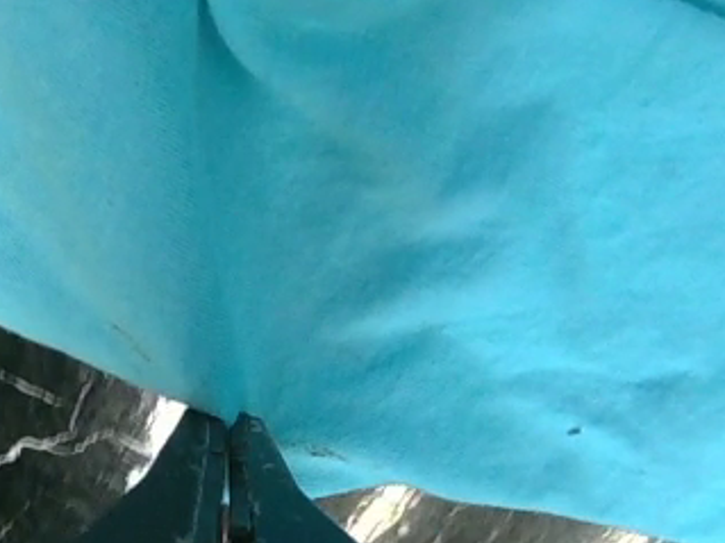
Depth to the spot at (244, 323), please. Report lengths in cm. Roughly 13.1 centimeters from the viewpoint.
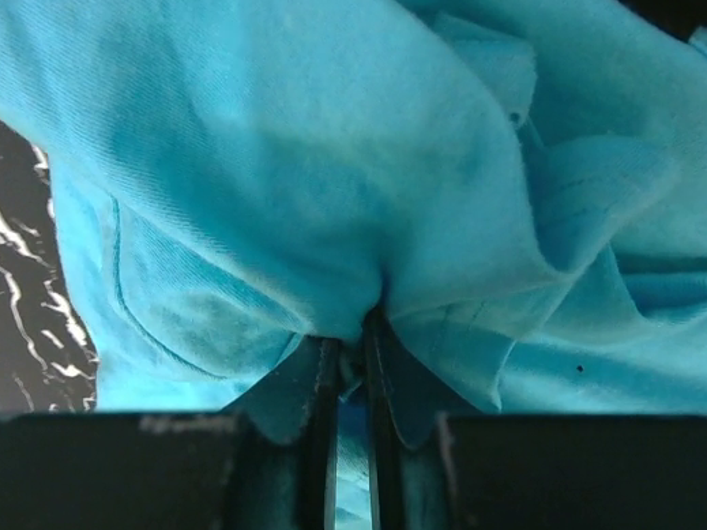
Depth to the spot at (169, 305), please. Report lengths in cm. Roughly 13.5 centimeters from the viewpoint.
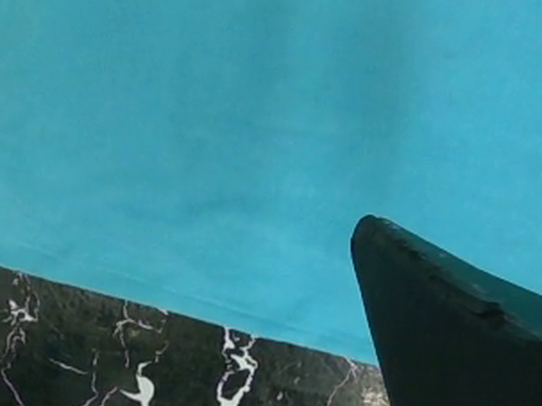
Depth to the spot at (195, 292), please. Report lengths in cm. Roughly 26.5 centimeters from the viewpoint.
